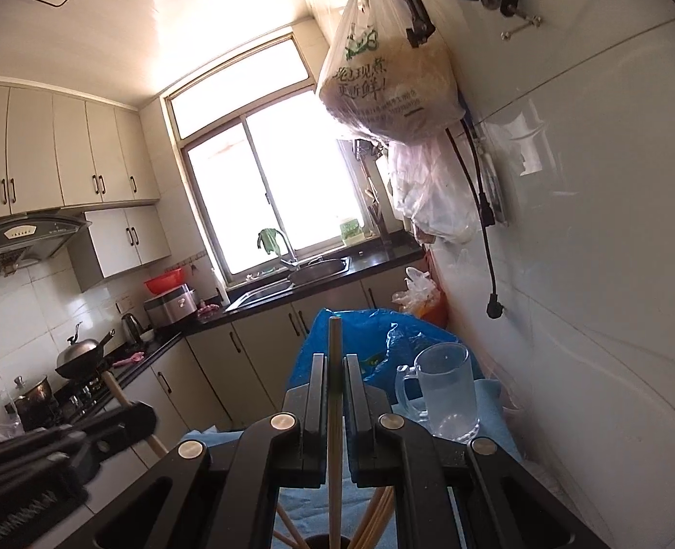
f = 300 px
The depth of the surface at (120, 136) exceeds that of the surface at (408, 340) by 0.88 meters.
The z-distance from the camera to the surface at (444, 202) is 0.56 meters.
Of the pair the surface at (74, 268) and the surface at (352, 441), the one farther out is the surface at (74, 268).
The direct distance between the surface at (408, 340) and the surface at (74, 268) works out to 1.96 meters.
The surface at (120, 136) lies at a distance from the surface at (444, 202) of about 2.22 meters.
